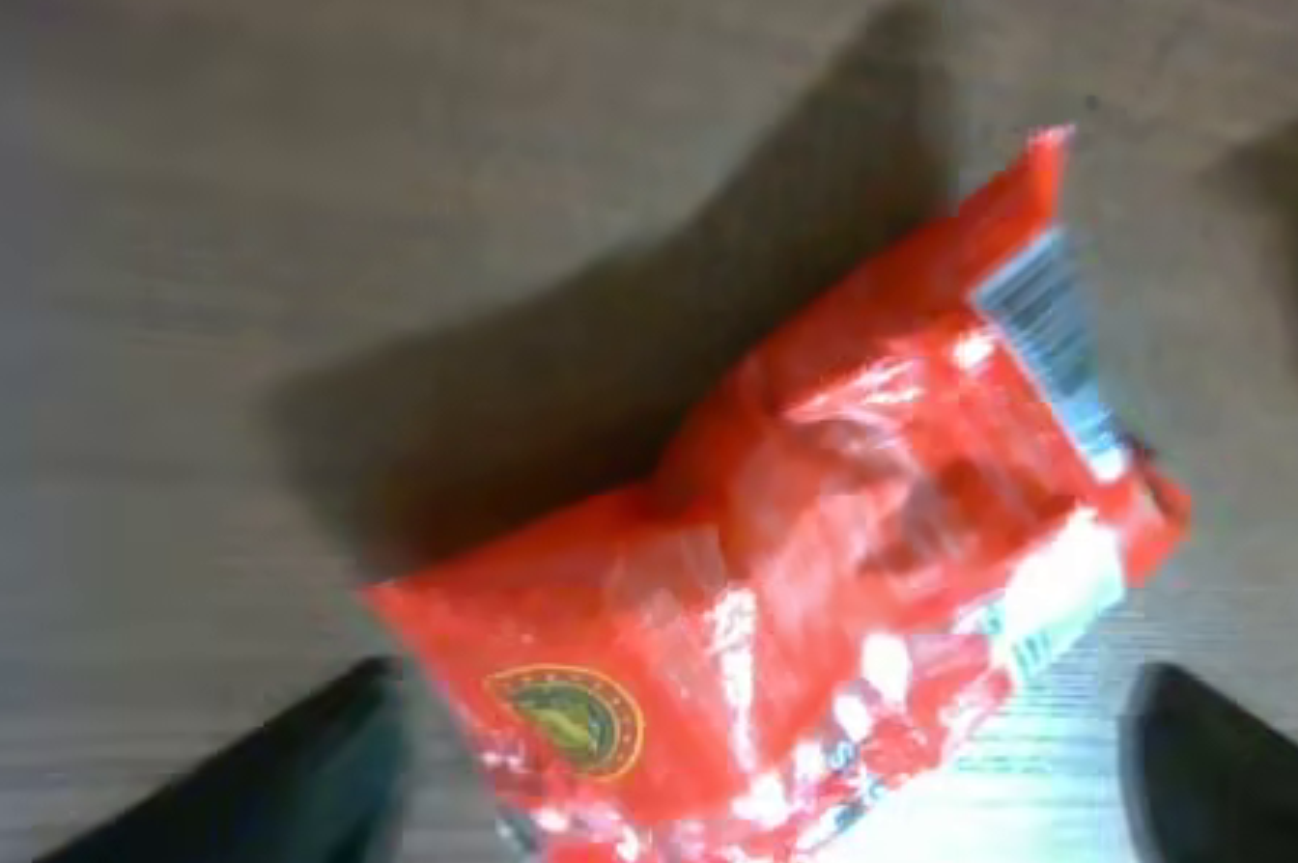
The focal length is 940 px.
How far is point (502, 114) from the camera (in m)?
0.160
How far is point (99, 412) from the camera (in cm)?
15.5
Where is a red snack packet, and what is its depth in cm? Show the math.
Pixel: (731, 644)
Edge pixels: (495, 788), (1094, 380)
Size in the image = √((1094 − 495)² + (788 − 380)²) = 725 px
Real size ≈ 13.4 cm
Distance = focal length × real size / size in the image = 940 × 13.4 / 725 = 17.4 cm
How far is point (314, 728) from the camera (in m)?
0.076
